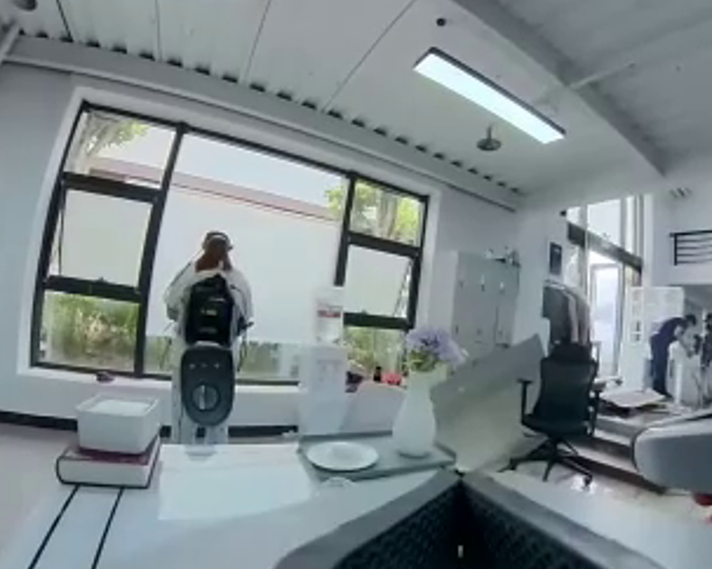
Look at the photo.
Q1. What's the range from the camera to the point at (x=581, y=139)?
(A) 1.68 m
(B) 4.33 m
(C) 2.70 m
A1. C

Q2. Calculate the distance from the point at (x=581, y=139) to the point at (x=708, y=175).
(A) 1.24 m
(B) 2.19 m
(C) 0.70 m
A2. A

Q3. The point at (x=179, y=219) and the point at (x=682, y=158): distance?
(A) 8.78 m
(B) 4.65 m
A3. B

Q4. Figure out whether the point at (x=233, y=59) or the point at (x=179, y=219) is nearer the camera.
(A) the point at (x=179, y=219)
(B) the point at (x=233, y=59)
A4. B

Q5. Could you check if the point at (x=708, y=175) is closer to the camera than 4 m?
(A) Yes
(B) No
A5. A

